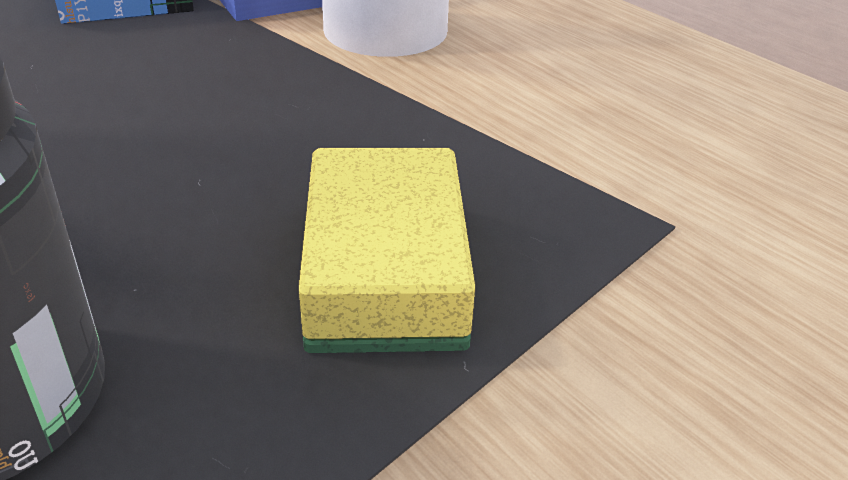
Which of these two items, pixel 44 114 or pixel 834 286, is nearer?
pixel 834 286

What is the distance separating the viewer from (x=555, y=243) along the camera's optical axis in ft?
1.119

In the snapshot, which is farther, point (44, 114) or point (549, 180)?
point (44, 114)

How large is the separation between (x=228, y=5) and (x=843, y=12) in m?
2.730

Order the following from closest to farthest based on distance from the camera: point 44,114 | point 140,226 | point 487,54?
point 140,226 → point 44,114 → point 487,54

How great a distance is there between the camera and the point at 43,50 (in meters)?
0.469

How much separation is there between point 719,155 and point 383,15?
0.197m

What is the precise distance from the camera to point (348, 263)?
0.918ft

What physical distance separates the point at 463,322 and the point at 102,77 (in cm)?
27.4

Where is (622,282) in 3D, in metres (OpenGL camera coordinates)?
(0.078, -0.017, -0.325)

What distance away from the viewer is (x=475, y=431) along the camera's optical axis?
264mm

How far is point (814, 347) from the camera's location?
29.9cm

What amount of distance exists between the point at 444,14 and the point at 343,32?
6.1 centimetres

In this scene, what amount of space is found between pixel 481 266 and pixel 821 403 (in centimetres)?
13.0

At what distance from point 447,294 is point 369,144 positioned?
145mm

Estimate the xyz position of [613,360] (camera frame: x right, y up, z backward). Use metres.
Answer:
(0.067, -0.042, -0.291)

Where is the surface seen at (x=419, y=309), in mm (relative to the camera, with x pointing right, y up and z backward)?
(-2, -23, -276)

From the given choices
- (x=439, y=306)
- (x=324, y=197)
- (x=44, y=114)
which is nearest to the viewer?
(x=439, y=306)

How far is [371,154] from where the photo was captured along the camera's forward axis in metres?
0.335

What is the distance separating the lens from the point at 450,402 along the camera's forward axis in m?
0.272

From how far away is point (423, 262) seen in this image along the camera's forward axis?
0.923 feet

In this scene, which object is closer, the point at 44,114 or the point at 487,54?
the point at 44,114

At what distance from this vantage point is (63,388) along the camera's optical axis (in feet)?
0.788
